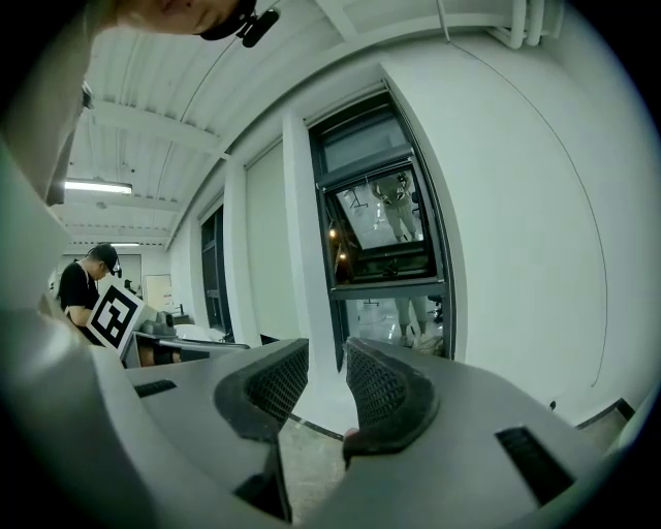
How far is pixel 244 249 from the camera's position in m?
1.49

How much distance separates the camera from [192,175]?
5.688ft

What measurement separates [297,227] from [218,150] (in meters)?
1.56

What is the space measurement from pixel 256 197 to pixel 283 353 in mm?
1680

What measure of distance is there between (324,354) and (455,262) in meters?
0.92

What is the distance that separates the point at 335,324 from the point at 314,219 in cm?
77.0

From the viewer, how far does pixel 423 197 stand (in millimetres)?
773

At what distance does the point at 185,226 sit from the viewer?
251.4 cm

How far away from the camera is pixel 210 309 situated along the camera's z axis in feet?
7.74

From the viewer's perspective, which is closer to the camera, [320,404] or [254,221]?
[320,404]

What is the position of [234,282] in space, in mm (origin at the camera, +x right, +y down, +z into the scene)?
(-871, 207, 1363)

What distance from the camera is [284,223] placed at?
1217 millimetres

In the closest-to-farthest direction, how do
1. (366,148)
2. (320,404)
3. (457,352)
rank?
(457,352), (320,404), (366,148)

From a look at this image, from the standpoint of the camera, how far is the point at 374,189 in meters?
1.34

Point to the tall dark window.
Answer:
(382, 221)

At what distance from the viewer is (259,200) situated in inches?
55.90

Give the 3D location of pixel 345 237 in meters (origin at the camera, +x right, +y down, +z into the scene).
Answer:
(0.168, -0.210, 1.364)

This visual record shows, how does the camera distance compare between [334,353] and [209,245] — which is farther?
[209,245]
